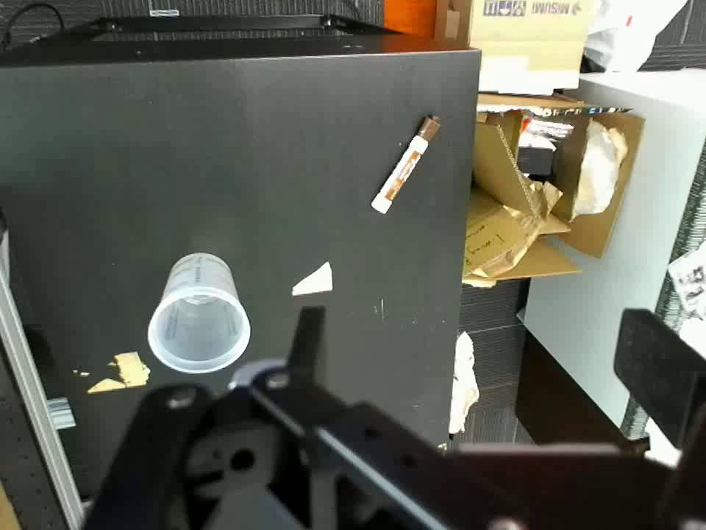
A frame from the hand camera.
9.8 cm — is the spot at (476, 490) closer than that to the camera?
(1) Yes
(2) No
1
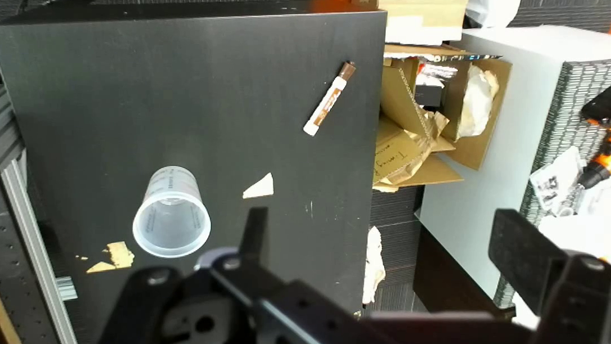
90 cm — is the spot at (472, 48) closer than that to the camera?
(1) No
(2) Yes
1
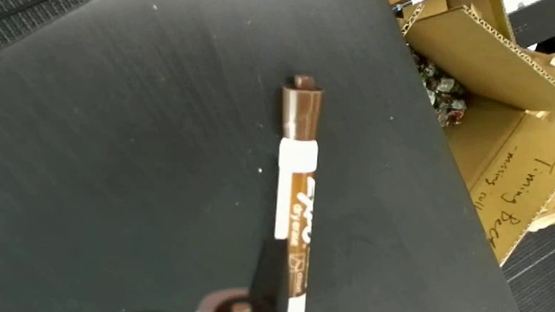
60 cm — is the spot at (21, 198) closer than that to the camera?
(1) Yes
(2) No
1
